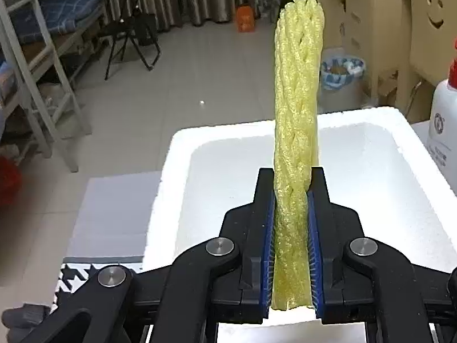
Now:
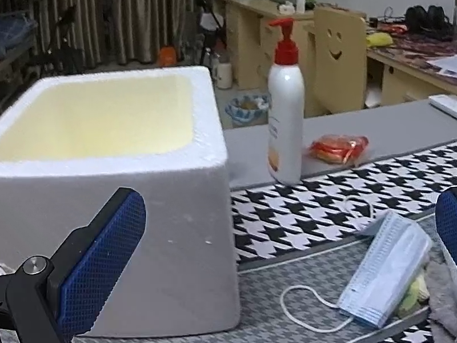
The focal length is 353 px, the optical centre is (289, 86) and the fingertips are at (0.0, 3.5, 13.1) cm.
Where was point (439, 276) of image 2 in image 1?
out of view
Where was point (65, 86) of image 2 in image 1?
[217, 143]
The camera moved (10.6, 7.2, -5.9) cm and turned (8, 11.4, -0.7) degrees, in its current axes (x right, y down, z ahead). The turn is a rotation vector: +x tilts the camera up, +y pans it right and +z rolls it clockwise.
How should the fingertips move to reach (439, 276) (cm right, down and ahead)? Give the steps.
In image 1: out of view, so can't triangulate
Depth by eye ~ 25.8 cm
Right of the camera ~ 13.1 cm
Down from the camera ~ 16.7 cm
From the fingertips = (right, down, depth) - fingertips = (13.1, 16.7, 25.8) - (0.0, 3.5, 13.1) = (13.1, 13.2, 12.7) cm
Would closing now pinch that exact spot? no
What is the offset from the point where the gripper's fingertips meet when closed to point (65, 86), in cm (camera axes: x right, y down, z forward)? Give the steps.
In image 1: (217, 143)
Lens distortion: noticeable, but triangulation still works here
Corrected for the turn = (217, 143) rotated by (-8, -11.4, 0.7) degrees = (134, 199)
Shift in y = 199 - 86 = 113 px
Pixels from centre = 199 - 86 = 113 px
Depth = (focal length * move down - pixels from centre * move ahead) / shift = (353 * 7.2 - 113 * (-5.9)) / 113 = (2541.6 - (-666.7)) / 113 = 3208.3 / 113 = 28.4 cm
Right of the camera ~ -21.2 cm
Down from the camera ~ 0.0 cm
From the fingertips = (right, down, depth) - fingertips = (-21.2, 0.0, 28.4) - (0.0, 3.5, 13.1) = (-21.2, -3.5, 15.3) cm
Would closing now pinch that exact spot? no
